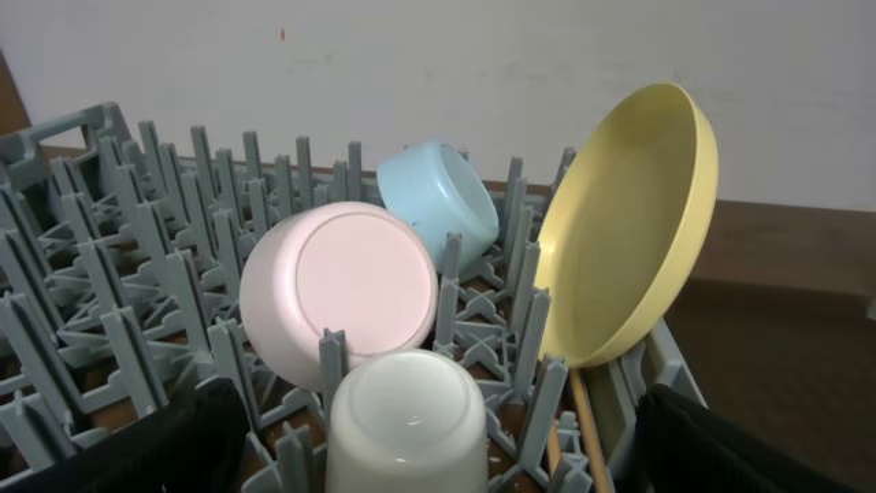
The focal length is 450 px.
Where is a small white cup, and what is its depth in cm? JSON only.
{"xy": [408, 415], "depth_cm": 15.6}
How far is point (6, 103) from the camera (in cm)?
55.6
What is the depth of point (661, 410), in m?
0.086
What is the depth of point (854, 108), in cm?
56.2
